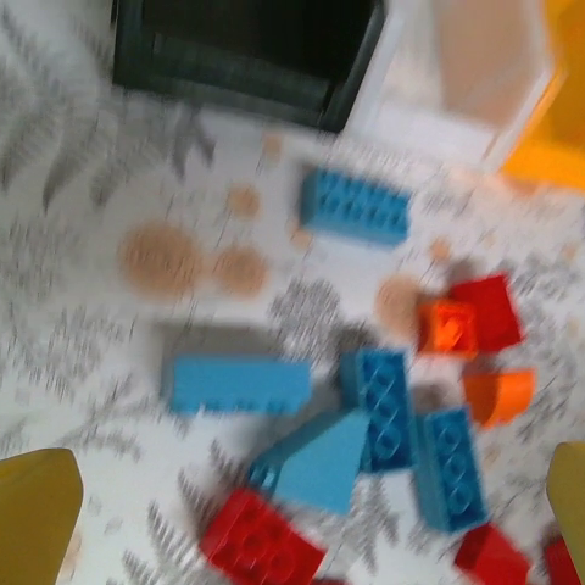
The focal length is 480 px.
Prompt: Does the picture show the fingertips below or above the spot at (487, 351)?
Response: below

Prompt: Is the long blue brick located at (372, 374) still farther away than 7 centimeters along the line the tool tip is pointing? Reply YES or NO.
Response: YES

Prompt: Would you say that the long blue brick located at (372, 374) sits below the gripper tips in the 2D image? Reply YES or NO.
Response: NO

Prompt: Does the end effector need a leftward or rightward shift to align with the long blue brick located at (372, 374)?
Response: right

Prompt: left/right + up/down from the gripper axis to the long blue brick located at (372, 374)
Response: right by 3.3 centimeters, then down by 7.6 centimeters

